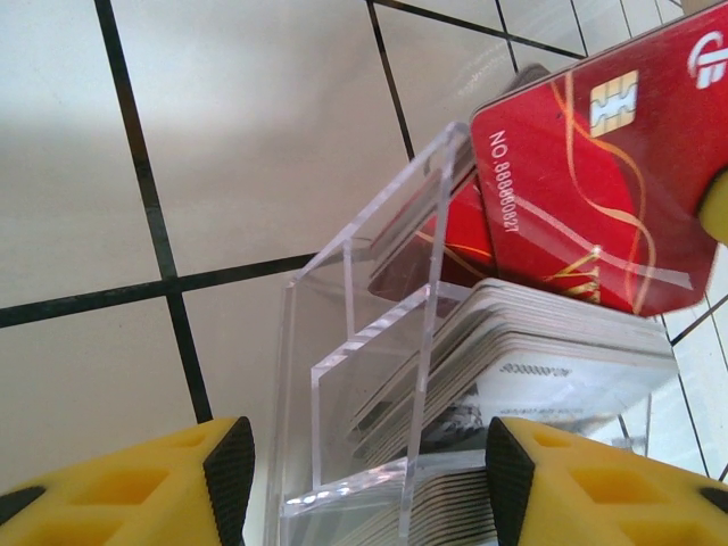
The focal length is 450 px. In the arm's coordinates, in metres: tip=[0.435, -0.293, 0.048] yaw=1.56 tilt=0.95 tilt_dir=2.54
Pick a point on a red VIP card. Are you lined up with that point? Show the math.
Red VIP card: pixel (600, 158)
Going straight down, the gripper lands at: (368, 439)
Offset right in the picture ≈ 0.023 m
Offset up in the picture ≈ 0.053 m
Picture right, in the arm's axes = (cos(yaw), sin(yaw)) = (cos(1.56), sin(1.56)) = (0.011, 1.000)
Picture up, in the arm's axes = (-sin(yaw), cos(yaw)) = (-1.000, 0.011)
Move = offset right × picture right + offset up × picture up = 0.023 × (0.011, 1.000) + 0.053 × (-1.000, 0.011) = (-0.053, 0.024) m
Goal = tip + move = (0.435, -0.293) + (-0.053, 0.024) = (0.382, -0.269) m
Distance to move = √((-0.053)² + 0.024²) = 0.058 m
Lined up (within 0.02 m)? 0.058 ≥ 0.02, so no
